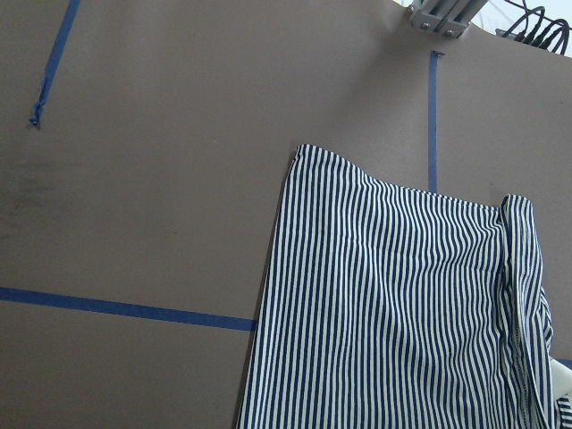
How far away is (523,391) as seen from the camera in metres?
0.396

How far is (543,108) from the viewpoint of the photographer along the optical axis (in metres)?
0.519

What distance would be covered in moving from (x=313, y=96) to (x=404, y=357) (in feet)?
0.923

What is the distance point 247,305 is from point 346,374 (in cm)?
10.7

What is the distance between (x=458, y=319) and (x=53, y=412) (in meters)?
0.363

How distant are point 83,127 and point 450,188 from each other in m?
0.378

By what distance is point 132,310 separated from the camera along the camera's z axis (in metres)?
0.349

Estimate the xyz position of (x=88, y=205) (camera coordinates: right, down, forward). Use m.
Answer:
(-0.174, -0.010, 0.365)

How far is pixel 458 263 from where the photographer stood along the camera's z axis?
42.5 centimetres

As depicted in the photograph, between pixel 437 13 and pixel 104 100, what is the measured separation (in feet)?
1.262

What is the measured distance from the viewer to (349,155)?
44.0 cm

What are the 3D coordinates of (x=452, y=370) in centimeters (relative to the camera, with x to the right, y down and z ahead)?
(15.6, 14.4, 39.0)

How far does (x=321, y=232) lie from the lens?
401mm

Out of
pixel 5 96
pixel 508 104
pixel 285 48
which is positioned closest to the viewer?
pixel 5 96

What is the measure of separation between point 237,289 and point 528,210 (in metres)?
0.330

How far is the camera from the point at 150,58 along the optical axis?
41.9 centimetres

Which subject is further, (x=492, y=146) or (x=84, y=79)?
(x=492, y=146)

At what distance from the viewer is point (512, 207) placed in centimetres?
45.4

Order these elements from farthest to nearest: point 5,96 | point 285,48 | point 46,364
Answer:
point 285,48, point 5,96, point 46,364

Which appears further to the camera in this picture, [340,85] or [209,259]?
[340,85]

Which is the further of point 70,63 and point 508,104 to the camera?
point 508,104

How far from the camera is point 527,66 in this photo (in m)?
0.534

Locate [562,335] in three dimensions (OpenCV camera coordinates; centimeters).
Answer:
(29.0, 12.5, 43.4)
